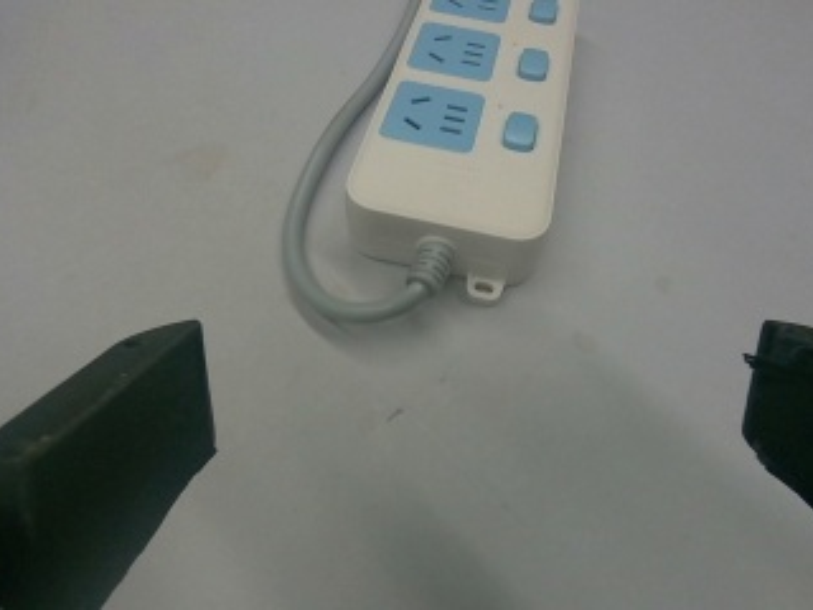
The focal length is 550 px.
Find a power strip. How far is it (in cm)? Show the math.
Position in the image: (453, 171)
Edges: (368, 130), (557, 155)
Size in pixels = √((557 - 368)² + (155 - 130)²) = 191 px
Actual size ≈ 6.9 cm
Distance from the camera = focal length × actual size / size in pixels = 550 × 6.9 / 191 = 19.9 cm
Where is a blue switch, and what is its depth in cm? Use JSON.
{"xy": [522, 128], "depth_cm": 20.2}
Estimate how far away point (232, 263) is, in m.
0.201
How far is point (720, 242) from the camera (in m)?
0.218
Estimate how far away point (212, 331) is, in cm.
18.5
